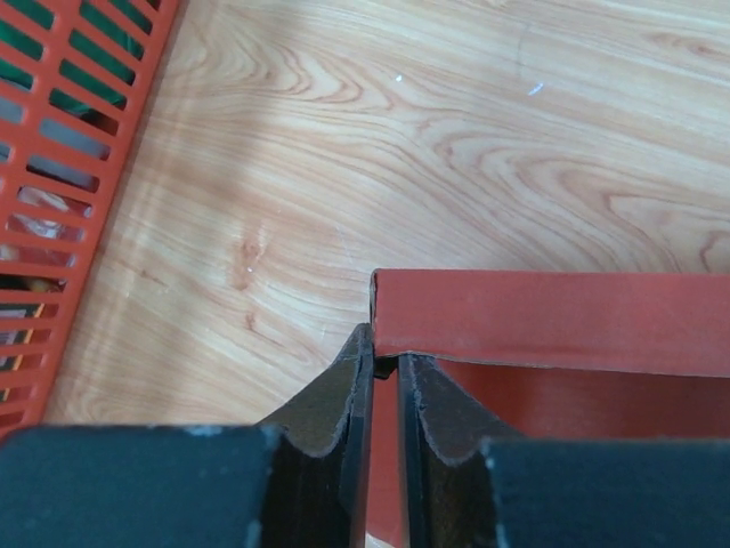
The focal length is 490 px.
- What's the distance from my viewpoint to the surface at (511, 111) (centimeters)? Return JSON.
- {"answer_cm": 21.3}
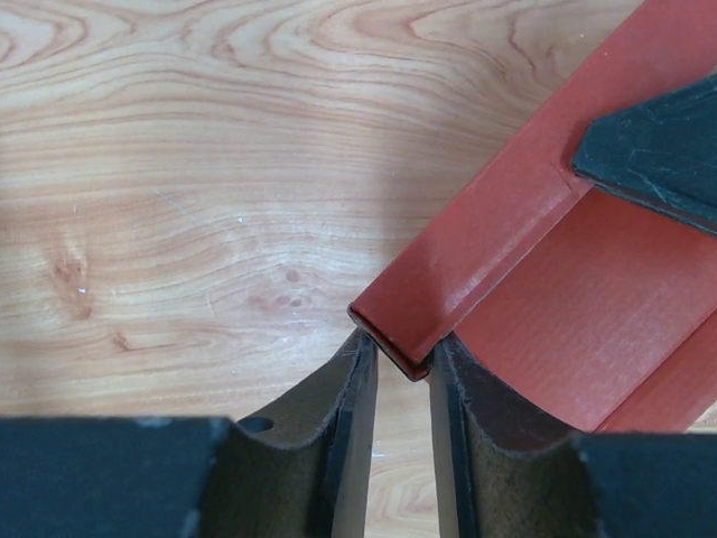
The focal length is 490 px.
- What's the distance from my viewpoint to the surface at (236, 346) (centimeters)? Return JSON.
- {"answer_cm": 20.9}
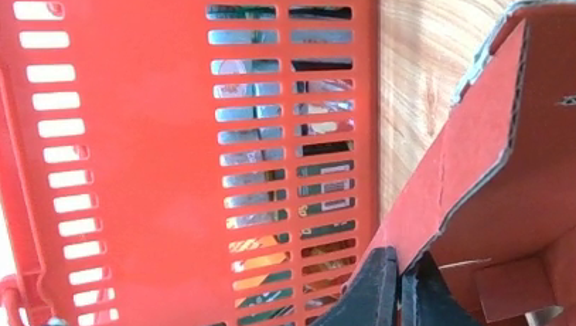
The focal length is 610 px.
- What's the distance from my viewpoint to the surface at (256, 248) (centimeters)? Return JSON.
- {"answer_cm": 43.4}
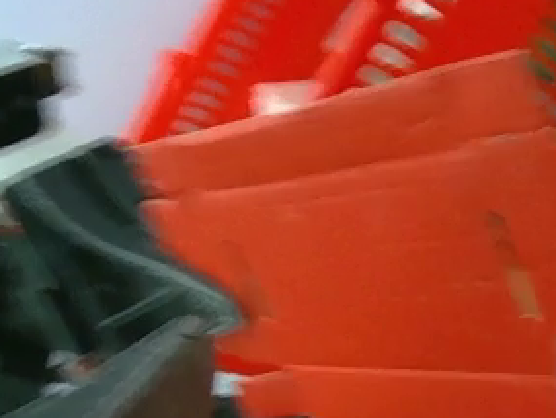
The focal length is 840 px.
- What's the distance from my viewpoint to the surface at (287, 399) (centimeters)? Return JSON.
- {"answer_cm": 34.0}
